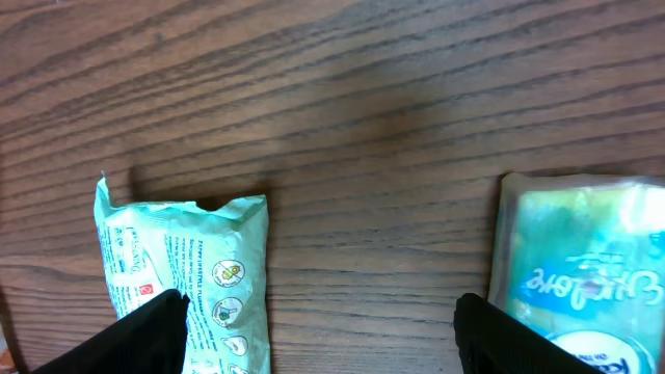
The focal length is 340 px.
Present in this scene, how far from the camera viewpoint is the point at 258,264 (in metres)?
0.142

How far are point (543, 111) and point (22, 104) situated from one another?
0.238 metres

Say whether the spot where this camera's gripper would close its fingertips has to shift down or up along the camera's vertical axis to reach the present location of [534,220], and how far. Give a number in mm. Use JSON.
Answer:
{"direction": "up", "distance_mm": 23}

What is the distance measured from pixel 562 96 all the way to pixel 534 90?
0.010 metres

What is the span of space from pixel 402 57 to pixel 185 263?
118 millimetres

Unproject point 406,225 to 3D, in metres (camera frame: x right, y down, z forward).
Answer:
(0.034, 0.018, 0.147)

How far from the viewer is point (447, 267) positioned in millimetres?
148

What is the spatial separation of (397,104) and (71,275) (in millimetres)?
196

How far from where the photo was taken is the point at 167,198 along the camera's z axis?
16.4 centimetres

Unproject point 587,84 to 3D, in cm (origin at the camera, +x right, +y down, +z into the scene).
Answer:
(9.5, -3.7, 12.3)

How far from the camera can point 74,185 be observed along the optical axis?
0.563 ft

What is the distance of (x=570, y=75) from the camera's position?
123 millimetres

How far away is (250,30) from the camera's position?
13.9 cm

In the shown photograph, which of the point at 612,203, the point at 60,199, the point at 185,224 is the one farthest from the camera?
the point at 60,199

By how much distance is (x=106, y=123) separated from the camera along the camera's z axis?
16.0 centimetres

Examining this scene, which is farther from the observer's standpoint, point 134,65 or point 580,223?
point 134,65

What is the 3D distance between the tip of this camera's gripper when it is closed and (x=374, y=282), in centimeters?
6.5

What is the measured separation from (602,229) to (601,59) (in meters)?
0.062

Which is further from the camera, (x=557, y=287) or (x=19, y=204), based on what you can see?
(x=19, y=204)

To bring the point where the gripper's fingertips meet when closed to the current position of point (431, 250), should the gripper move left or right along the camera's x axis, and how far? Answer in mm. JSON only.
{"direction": "right", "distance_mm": 45}

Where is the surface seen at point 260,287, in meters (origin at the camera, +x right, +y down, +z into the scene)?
(-0.031, 0.046, 0.150)

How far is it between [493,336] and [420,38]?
105mm

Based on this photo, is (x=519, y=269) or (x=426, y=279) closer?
(x=519, y=269)

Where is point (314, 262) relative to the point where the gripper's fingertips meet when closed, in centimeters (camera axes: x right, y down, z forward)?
(-0.7, 0.1, 6.3)

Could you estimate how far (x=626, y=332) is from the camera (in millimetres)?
113

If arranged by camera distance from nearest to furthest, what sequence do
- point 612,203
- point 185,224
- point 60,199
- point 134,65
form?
point 612,203, point 185,224, point 134,65, point 60,199

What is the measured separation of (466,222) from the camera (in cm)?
14.2
